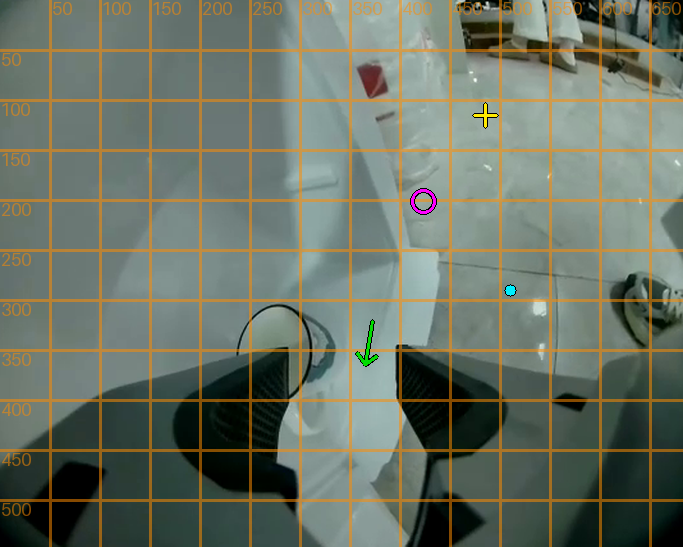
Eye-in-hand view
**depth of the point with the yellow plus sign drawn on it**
38.6 cm

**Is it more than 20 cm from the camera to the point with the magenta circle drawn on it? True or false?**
True

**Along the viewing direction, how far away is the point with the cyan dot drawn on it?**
22.2 cm

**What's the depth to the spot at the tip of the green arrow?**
21.7 cm

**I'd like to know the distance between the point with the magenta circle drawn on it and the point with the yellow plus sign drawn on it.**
42.6 cm

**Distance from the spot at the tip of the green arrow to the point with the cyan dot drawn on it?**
22.7 cm

